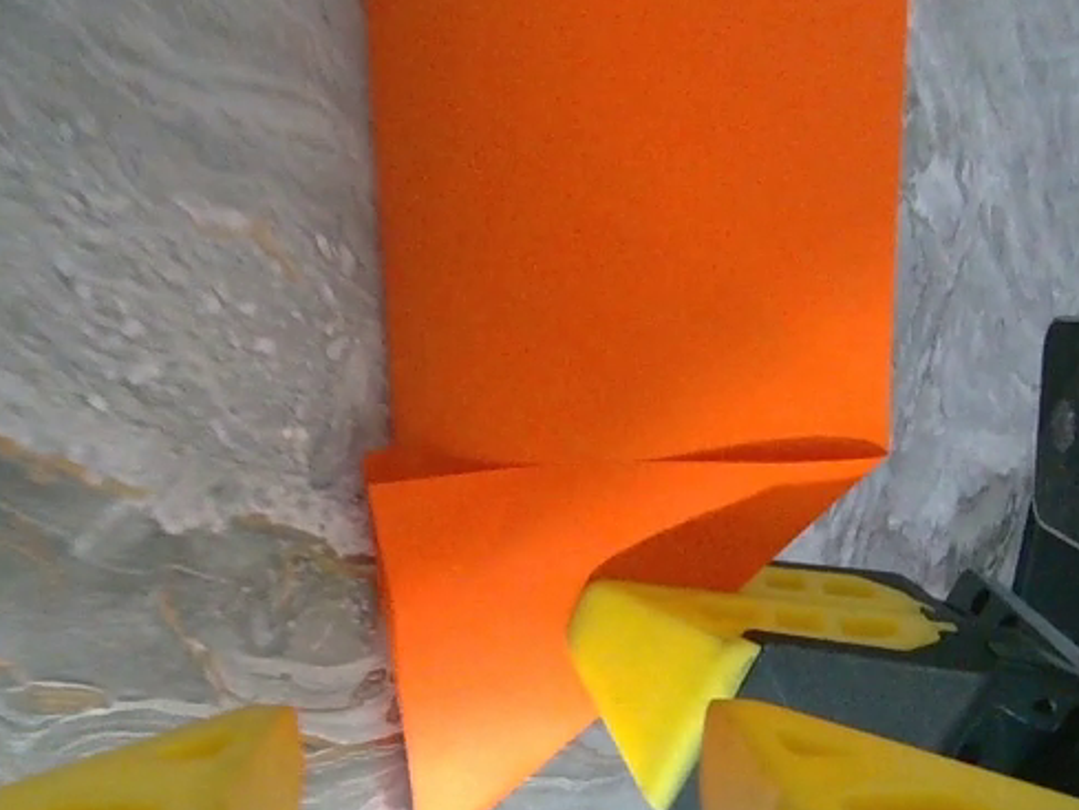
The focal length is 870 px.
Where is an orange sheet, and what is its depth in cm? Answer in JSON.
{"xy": [638, 93], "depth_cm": 14.0}
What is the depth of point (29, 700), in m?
0.14
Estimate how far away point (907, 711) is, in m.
0.14
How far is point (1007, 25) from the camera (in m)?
0.40
